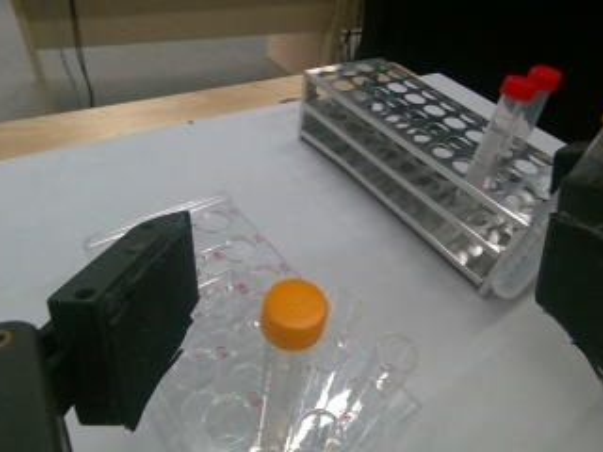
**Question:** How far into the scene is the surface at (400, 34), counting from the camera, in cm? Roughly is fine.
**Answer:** 138

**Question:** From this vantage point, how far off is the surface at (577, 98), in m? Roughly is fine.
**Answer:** 0.96

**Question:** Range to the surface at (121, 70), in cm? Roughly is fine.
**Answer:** 207

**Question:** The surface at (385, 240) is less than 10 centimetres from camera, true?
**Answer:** No

